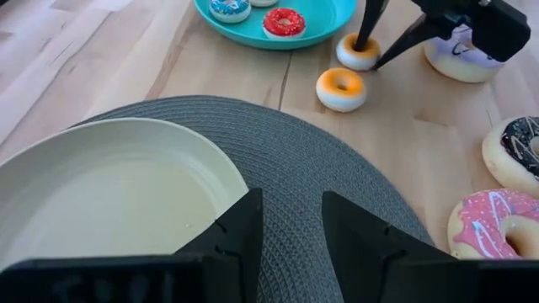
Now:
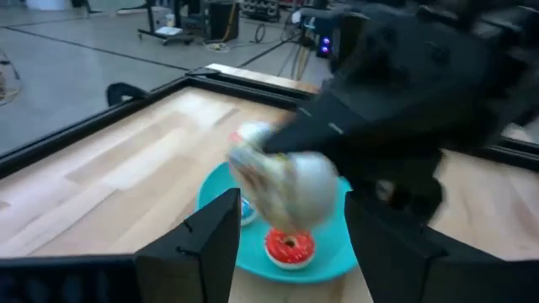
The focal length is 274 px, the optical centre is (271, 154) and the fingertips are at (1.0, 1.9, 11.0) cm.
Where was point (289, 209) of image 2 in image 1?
out of view
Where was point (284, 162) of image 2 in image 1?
out of view
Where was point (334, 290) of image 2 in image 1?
[324, 54]
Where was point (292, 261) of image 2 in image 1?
[288, 33]
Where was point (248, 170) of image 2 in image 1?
out of view
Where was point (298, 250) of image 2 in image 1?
[292, 24]
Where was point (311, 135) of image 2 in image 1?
out of view
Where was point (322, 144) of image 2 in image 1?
out of view
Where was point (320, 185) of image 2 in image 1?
out of view
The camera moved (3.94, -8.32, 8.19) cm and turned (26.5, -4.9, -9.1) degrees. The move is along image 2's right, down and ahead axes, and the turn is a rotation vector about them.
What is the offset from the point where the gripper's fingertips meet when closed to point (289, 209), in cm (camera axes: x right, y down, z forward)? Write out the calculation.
Same point in image 1: out of view, so can't triangulate
Depth by eye ≈ 11.4 cm
Right of the camera = (x − centre x) × depth ÷ focal length = (289 − 271) × 11.4 ÷ 274 = 0.7 cm
Down from the camera = (y − centre y) × depth ÷ focal length = (209 − 154) × 11.4 ÷ 274 = 2.3 cm
Offset = (right, down, depth) − fingertips = (0.7, 2.3, 11.4) − (1.0, 1.9, 11.0) = (-0.3, 0.4, 0.4) cm
Between the fingers? yes
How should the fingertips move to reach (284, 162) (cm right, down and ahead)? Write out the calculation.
Same point in image 1: out of view, so can't triangulate
Depth by eye ≈ 11.7 cm
Right of the camera = (x − centre x) × depth ÷ focal length = (284 − 271) × 11.7 ÷ 274 = 0.6 cm
Down from the camera = (y − centre y) × depth ÷ focal length = (162 − 154) × 11.7 ÷ 274 = 0.3 cm
Offset = (right, down, depth) − fingertips = (0.6, 0.3, 11.7) − (1.0, 1.9, 11.0) = (-0.4, -1.6, 0.7) cm
Between the fingers? maybe
